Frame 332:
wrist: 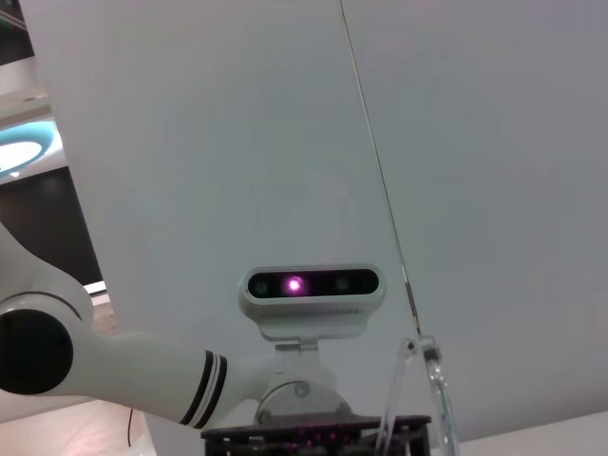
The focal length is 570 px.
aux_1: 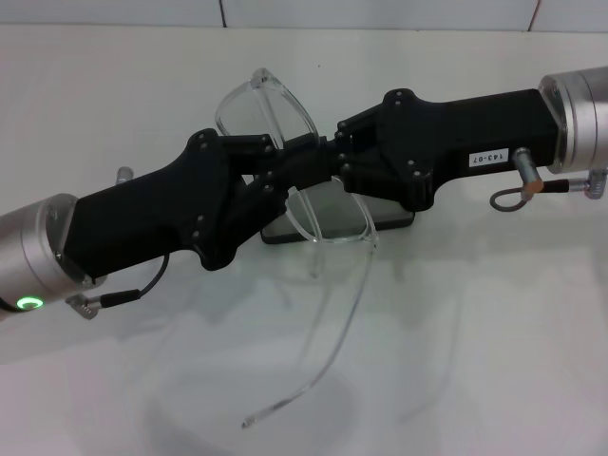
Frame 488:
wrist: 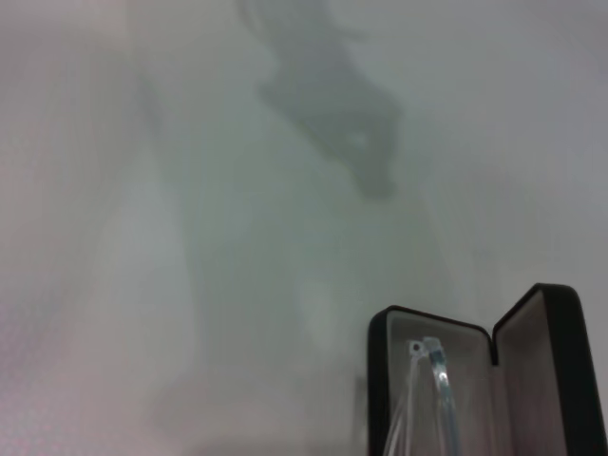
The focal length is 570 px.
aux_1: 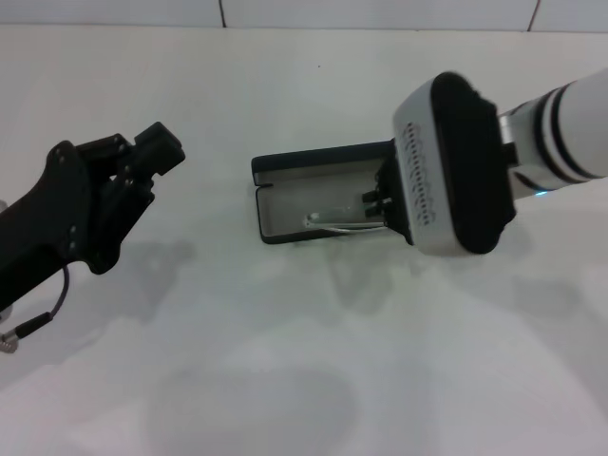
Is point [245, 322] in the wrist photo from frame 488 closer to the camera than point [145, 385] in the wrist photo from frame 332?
Yes.
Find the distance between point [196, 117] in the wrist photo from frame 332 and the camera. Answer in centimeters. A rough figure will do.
76 centimetres.
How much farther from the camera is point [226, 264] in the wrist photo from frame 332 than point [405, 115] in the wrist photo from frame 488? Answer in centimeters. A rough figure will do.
40 centimetres.
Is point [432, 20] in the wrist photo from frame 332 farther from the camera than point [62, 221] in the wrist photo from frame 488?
Yes.
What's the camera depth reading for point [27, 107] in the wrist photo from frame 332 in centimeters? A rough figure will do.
305 centimetres.
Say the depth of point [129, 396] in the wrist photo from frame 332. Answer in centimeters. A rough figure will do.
42 centimetres.
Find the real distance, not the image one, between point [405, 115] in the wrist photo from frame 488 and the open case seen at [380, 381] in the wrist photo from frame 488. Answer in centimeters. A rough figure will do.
18 centimetres.
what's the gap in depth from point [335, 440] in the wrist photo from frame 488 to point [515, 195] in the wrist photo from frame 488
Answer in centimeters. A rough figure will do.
13 centimetres.
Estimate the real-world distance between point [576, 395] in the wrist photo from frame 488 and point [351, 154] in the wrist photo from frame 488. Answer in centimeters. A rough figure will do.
17 centimetres.
